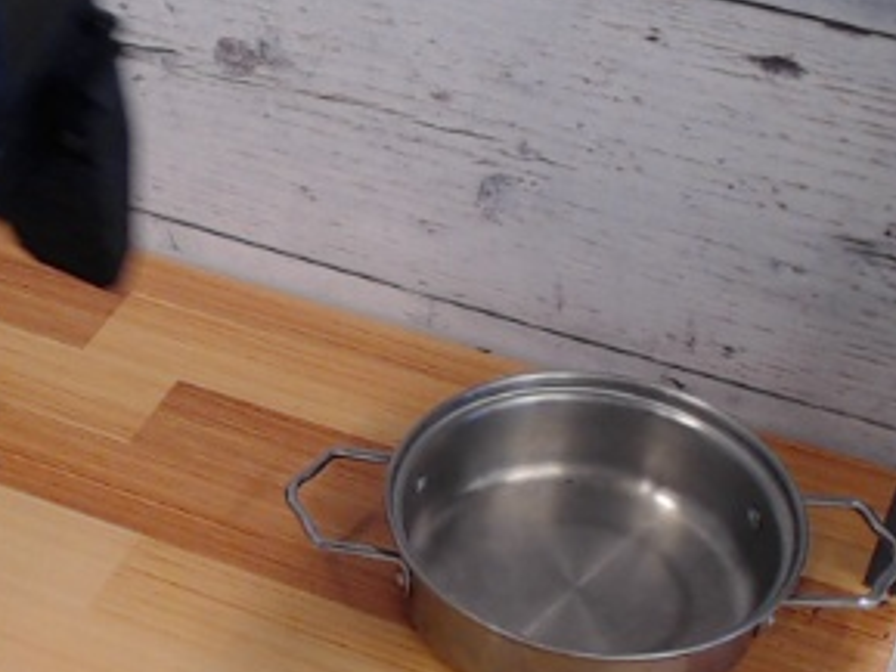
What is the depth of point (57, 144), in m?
0.362
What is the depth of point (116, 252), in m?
0.384
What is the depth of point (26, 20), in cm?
34.0
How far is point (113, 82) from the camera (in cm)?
35.2
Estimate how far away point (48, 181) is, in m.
0.374
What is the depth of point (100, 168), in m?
0.361
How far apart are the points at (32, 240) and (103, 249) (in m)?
0.020
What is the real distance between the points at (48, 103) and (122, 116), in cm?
1.5
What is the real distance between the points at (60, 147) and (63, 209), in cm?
1.9
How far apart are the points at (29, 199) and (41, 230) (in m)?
0.009
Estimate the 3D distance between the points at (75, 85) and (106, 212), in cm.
2.9
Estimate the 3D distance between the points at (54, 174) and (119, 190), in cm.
1.3
